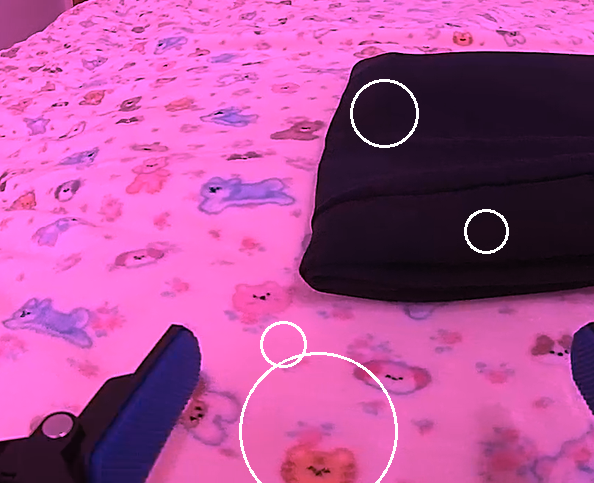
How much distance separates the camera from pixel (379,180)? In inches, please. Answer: 7.8
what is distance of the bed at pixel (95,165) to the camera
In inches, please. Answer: 11.9
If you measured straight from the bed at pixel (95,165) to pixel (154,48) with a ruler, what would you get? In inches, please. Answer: 13.1
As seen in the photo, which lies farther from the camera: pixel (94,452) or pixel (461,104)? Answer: pixel (461,104)
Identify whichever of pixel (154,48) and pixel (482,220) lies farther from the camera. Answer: pixel (154,48)
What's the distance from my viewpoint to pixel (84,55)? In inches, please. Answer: 22.4
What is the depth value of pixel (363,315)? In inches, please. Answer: 7.1
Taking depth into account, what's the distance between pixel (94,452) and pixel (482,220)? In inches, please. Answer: 6.2
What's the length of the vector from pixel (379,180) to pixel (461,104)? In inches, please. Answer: 3.9
